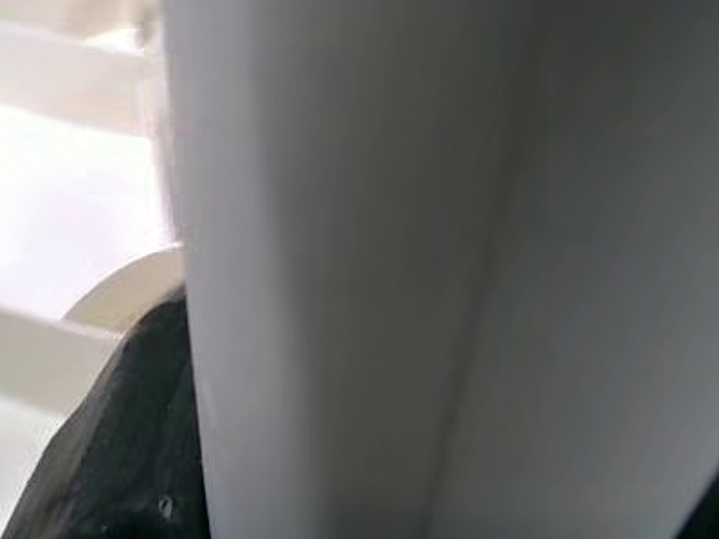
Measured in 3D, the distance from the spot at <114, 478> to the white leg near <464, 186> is 35 mm.
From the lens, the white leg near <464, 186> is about 53 mm away.
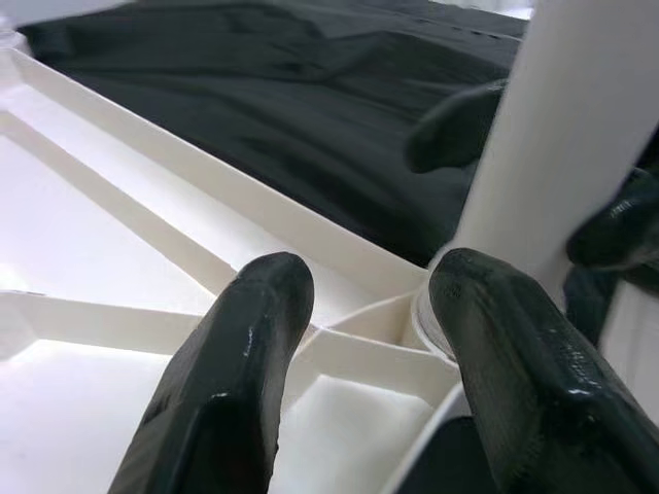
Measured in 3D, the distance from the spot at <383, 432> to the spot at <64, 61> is 425 mm.
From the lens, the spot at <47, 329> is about 185 mm away.
